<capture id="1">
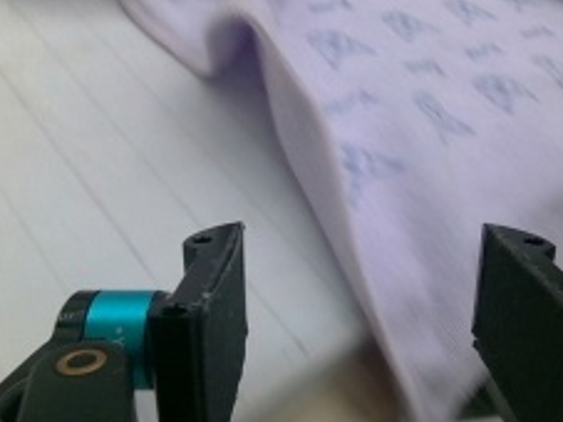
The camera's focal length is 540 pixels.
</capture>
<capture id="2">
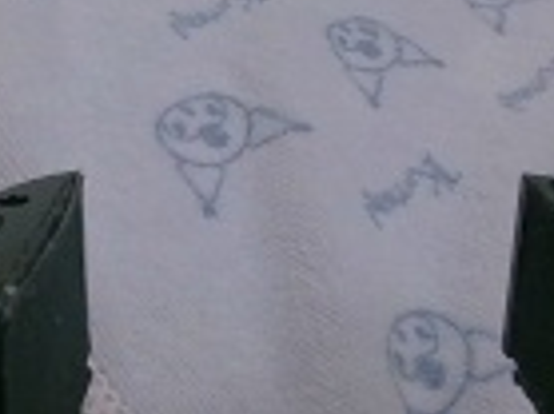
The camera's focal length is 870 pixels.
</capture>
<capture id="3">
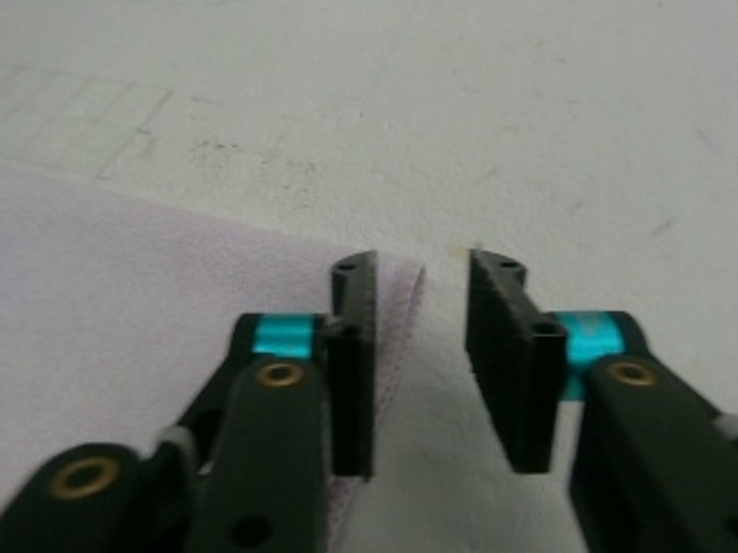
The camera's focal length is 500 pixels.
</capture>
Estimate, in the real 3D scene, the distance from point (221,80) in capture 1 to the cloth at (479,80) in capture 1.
12.3 centimeters

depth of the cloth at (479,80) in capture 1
25.1 centimeters

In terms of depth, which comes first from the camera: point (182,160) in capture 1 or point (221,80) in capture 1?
point (182,160) in capture 1

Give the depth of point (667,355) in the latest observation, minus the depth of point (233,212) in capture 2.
-4.2 centimeters

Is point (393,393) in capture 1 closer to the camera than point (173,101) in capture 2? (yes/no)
yes

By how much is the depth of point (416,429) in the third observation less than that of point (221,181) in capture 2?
5.0 centimeters

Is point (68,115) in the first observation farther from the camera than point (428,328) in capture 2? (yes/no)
yes

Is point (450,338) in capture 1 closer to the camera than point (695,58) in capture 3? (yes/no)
yes

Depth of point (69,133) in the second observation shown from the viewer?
15.7 centimeters

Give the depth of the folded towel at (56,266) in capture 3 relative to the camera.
14.8 centimeters

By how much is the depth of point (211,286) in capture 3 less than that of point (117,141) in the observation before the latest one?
2.1 centimeters

